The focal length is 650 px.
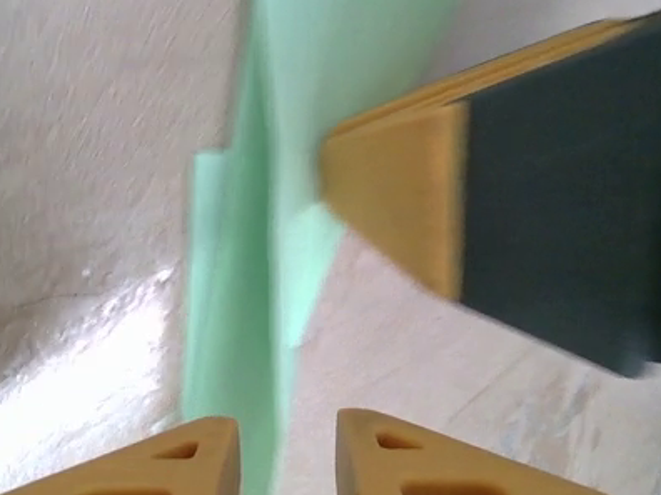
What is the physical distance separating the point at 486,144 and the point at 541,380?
14.7 centimetres

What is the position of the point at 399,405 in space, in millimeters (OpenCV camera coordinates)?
(18, 42, 179)

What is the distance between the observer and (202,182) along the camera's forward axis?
0.403 ft

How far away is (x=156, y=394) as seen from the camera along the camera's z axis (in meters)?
0.124

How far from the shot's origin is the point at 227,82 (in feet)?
0.402

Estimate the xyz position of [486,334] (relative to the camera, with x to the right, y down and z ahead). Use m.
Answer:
(0.047, 0.026, 0.203)

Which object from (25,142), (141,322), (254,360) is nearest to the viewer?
(25,142)

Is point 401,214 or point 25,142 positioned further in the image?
point 401,214

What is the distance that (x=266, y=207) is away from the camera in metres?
0.134

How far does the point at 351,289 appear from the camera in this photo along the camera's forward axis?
6.20 inches

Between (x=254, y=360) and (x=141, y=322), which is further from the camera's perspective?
(x=254, y=360)

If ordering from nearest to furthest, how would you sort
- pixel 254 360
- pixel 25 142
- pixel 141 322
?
pixel 25 142 < pixel 141 322 < pixel 254 360

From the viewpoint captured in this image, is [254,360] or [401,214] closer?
[401,214]

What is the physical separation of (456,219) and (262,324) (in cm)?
4.9

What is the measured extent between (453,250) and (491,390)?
0.358ft

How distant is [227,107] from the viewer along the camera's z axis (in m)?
0.123

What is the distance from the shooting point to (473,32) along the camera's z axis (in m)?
0.173

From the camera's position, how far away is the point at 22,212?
10.0 centimetres

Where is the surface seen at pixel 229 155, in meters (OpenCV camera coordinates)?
(-0.020, -0.018, 0.126)

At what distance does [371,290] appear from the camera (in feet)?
0.534

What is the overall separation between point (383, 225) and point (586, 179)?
0.036m

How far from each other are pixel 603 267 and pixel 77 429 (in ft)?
0.308
